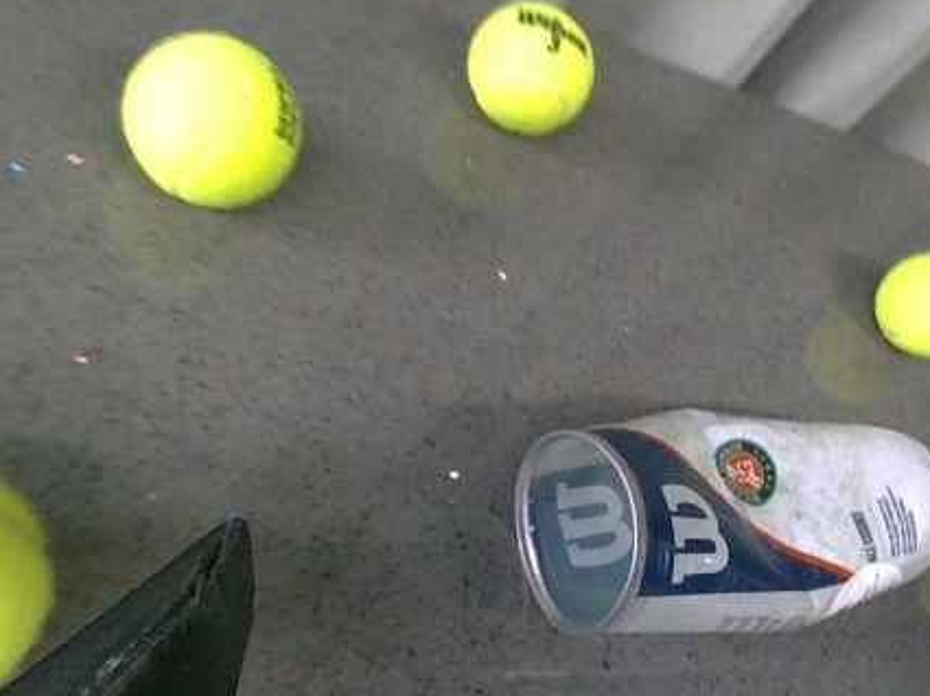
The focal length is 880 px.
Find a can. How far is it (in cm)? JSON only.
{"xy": [681, 522], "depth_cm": 31.2}
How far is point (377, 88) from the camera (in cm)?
46.4
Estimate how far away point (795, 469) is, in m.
0.361
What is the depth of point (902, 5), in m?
0.611
